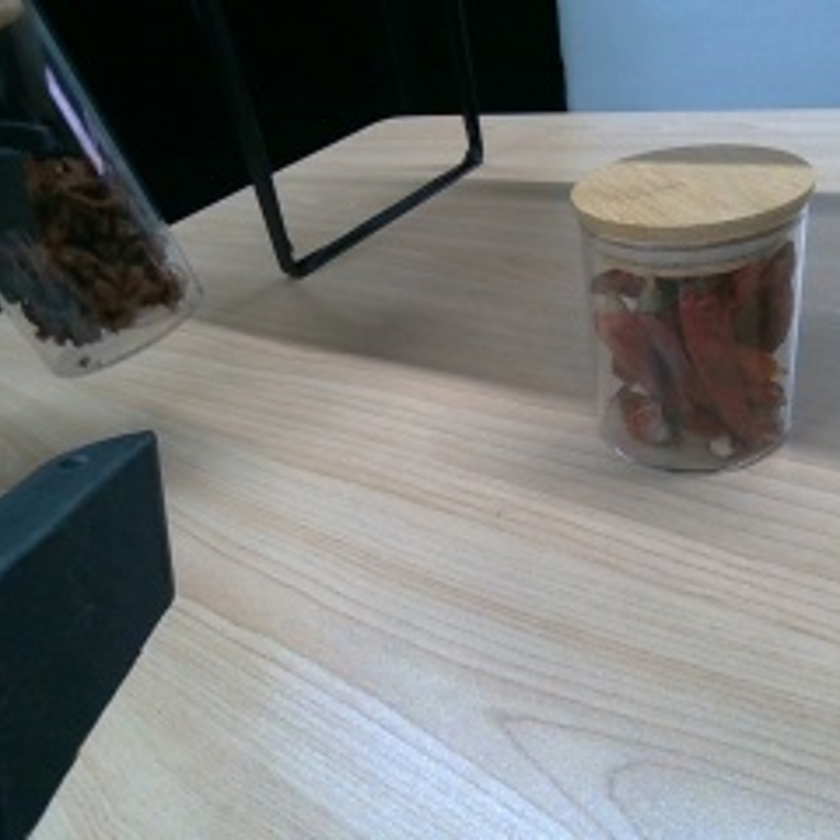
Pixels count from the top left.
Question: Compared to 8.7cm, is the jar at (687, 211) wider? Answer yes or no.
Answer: No

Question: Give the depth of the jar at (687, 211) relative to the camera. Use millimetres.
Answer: It's about 167mm away.

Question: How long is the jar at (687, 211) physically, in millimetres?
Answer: It measures roughly 83mm.

